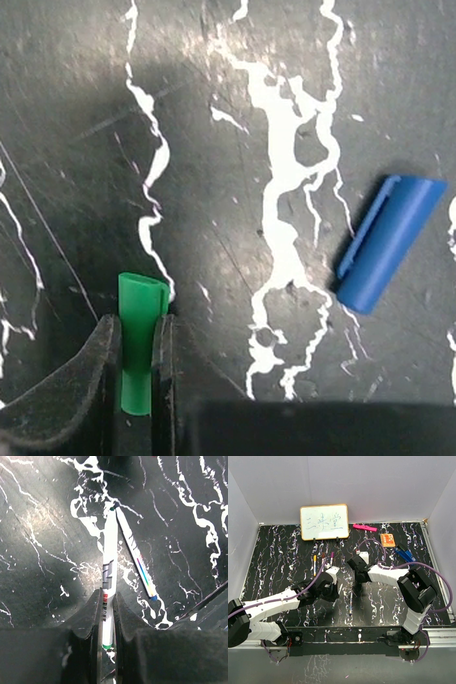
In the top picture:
breadth of the blue cap near (389, 242) (cm): 1.4
the blue cap near (389, 242) real-world length (cm): 4.0
